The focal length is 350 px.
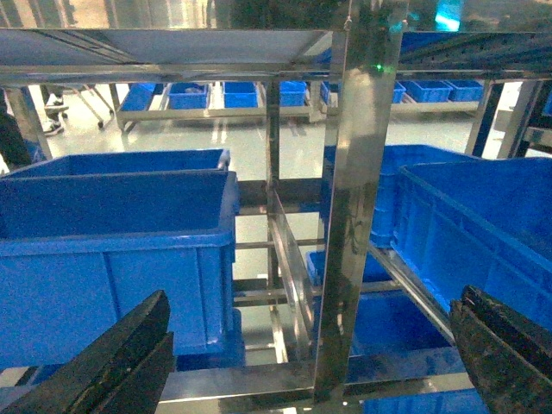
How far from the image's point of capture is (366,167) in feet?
0.886

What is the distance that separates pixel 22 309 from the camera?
1.322 feet

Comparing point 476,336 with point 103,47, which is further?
point 103,47

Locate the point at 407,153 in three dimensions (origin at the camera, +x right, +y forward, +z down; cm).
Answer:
(39.2, 111.0, -19.8)

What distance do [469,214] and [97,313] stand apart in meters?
0.478

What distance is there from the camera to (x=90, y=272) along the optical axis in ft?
1.266

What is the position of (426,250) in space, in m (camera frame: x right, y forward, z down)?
(0.232, 0.568, 0.057)

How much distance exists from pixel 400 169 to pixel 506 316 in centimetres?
58.6

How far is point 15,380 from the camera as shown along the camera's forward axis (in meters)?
0.437

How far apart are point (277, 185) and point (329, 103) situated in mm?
811

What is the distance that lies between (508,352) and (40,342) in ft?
1.665

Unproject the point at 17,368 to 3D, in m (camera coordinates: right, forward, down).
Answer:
(-0.341, 0.445, 0.196)

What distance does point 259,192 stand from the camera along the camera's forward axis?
1.080 metres

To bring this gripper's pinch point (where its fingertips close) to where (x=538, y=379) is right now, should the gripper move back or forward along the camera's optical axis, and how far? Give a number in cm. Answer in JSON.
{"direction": "back", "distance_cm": 2.9}

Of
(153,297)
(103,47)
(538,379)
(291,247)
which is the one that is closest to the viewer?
(538,379)

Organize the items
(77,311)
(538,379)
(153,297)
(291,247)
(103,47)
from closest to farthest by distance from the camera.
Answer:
(538,379) → (153,297) → (103,47) → (77,311) → (291,247)

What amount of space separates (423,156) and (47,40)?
99.0 centimetres

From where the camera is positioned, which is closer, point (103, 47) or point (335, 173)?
point (335, 173)

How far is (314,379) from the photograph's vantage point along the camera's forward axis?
0.401 meters

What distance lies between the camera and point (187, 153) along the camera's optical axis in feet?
3.209

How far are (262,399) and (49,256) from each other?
0.290m

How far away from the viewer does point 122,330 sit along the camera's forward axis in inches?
3.13

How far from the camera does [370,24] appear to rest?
21.7cm

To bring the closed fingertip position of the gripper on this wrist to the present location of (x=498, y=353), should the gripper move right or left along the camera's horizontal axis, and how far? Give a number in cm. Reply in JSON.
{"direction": "right", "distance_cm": 4.2}

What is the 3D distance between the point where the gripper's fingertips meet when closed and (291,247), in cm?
62.5

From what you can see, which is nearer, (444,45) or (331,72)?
(331,72)

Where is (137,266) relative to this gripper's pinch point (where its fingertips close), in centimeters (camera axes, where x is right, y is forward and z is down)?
(-17.2, 28.8, 3.3)
